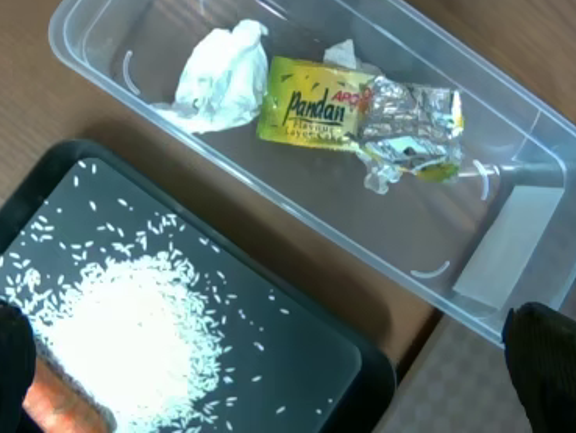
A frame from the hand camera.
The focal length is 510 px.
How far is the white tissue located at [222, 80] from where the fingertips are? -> 0.245 m.
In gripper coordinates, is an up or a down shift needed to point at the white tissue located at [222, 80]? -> Down.
